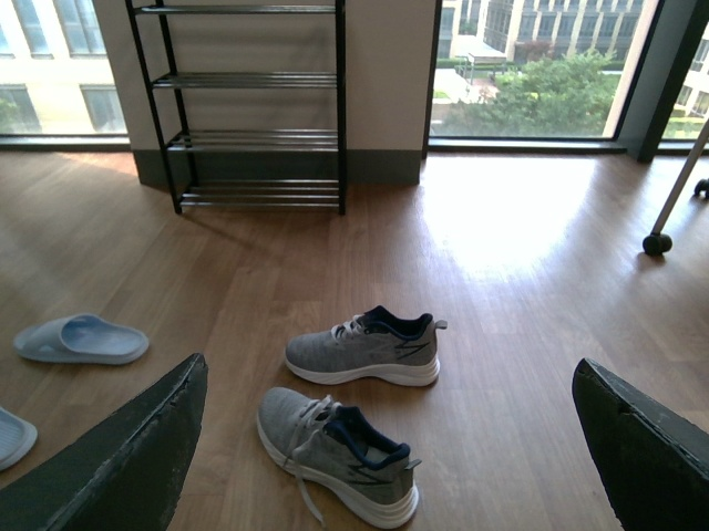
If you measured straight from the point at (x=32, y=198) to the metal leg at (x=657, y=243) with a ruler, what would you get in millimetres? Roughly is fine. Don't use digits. One thousand eight hundred ninety-nine millimetres
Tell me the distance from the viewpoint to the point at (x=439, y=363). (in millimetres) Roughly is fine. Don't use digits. Seven hundred ninety-six millimetres
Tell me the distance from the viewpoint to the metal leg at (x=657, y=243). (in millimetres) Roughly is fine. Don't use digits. One thousand one hundred twenty-nine millimetres
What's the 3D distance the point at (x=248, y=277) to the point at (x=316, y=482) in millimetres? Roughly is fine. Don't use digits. Five hundred sixty-eight millimetres
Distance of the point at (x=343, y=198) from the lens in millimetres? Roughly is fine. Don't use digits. One thousand three hundred sixty-six millimetres
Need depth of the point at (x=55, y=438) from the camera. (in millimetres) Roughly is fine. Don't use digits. Six hundred seventy-three millimetres
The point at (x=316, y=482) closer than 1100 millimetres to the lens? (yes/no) Yes
